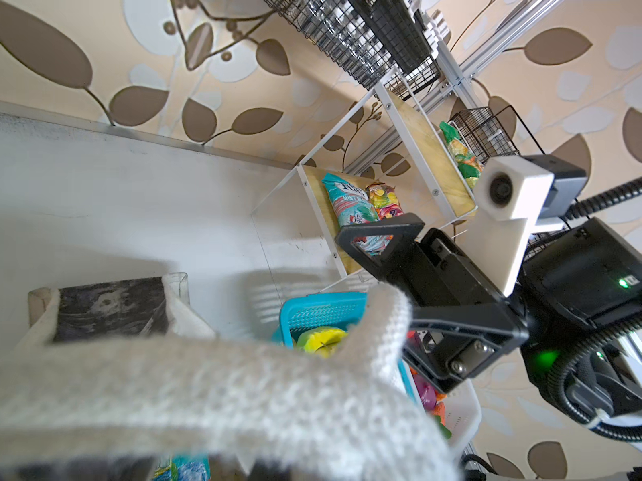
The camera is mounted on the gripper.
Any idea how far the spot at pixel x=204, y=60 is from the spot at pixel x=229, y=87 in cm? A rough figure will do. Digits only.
7
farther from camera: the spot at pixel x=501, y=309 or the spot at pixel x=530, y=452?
spot at pixel x=530, y=452
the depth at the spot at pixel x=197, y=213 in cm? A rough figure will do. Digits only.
47
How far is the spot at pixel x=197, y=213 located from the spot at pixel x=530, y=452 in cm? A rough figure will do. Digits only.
91
